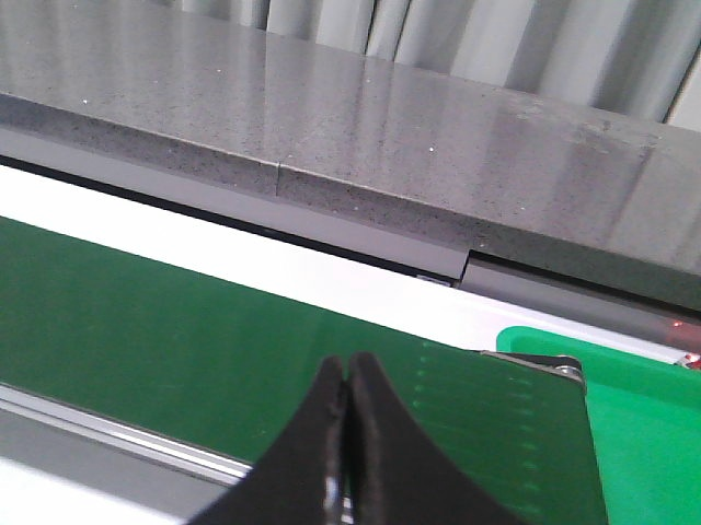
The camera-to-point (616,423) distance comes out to 44 cm.
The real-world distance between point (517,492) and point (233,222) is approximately 41 cm.
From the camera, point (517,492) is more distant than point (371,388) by 21 cm.
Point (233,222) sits 60 cm from the camera.
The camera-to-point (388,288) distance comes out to 55 cm.
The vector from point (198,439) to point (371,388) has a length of 23 cm.
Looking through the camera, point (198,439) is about 30 cm away.
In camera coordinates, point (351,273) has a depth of 56 cm.
